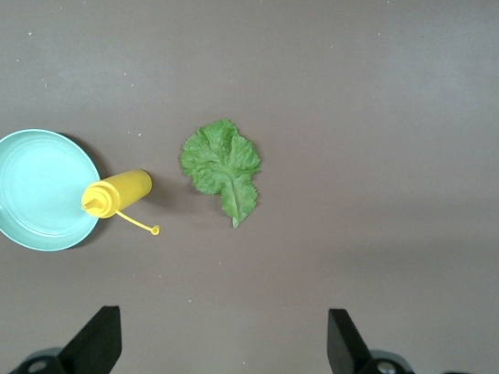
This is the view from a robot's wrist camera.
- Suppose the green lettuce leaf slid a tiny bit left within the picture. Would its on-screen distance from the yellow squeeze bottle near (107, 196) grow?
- no
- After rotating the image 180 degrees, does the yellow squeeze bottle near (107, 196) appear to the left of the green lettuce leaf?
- no
